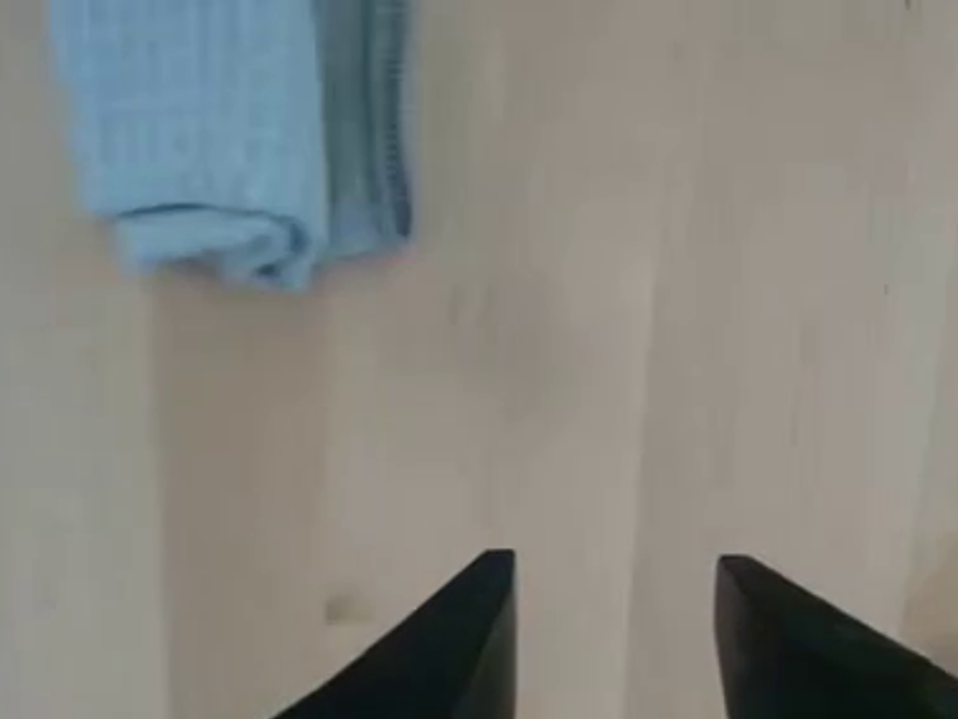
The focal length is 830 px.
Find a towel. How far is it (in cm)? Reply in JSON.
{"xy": [229, 92], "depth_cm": 21.6}
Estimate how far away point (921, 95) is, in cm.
23.7
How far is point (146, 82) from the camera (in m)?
0.212
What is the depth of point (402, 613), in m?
0.254
